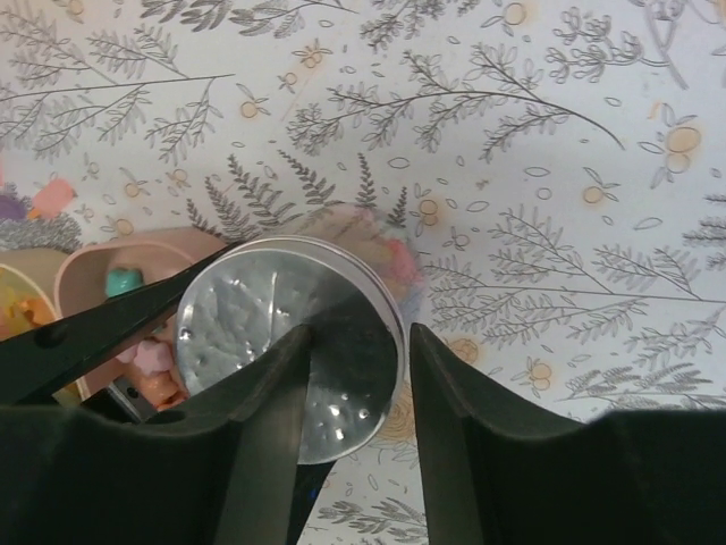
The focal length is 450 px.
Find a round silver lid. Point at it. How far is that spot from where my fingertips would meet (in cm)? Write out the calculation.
Where the fingertips would meet: pixel (359, 335), depth ≈ 14.9 cm
Round silver lid: pixel (258, 292), depth ≈ 14.9 cm
Forward = object depth - fingertip depth = 14.9 - 14.9 = 0.0 cm
Right of the fingertips ≈ -3.4 cm
Down from the fingertips ≈ -1.4 cm
Straight-line distance = sqrt(forward^2 + right^2 + down^2) = sqrt(0.0^2 + (-3.4)^2 + (-1.4)^2) = 3.7 cm
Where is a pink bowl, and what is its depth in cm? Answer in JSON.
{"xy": [190, 243], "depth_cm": 22.8}
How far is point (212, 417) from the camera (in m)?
0.07
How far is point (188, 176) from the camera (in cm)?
24.9
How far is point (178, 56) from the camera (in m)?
0.23
